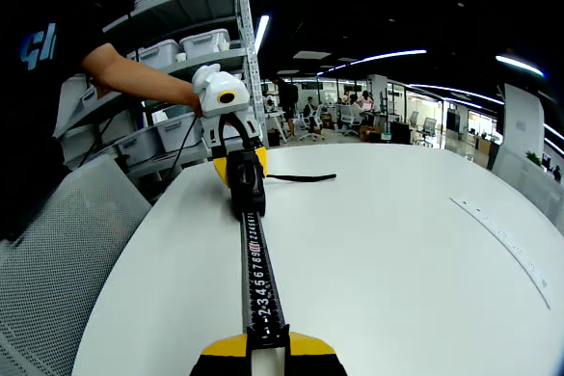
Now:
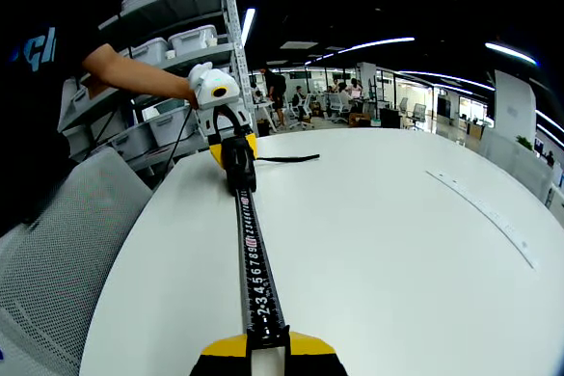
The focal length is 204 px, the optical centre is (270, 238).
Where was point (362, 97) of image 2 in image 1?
[373, 110]
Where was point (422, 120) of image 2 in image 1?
[432, 134]
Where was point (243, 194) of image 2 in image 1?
[249, 221]
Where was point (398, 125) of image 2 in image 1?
[408, 140]
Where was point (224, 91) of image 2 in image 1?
[232, 96]
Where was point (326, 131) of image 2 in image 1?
[337, 146]
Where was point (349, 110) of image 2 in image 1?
[360, 122]
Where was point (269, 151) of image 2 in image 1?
[279, 167]
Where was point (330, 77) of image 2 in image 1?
[341, 89]
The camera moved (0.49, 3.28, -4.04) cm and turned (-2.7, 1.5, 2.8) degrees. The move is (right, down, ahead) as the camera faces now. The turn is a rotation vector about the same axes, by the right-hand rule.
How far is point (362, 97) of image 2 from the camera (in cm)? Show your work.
Match in image 1: (373, 110)
Lens distortion: too large to triangulate
Depth by eye ≈ 387.1 cm
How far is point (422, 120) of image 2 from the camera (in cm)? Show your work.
Match in image 1: (432, 134)
Lens distortion: too large to triangulate
Depth by eye ≈ 355.4 cm
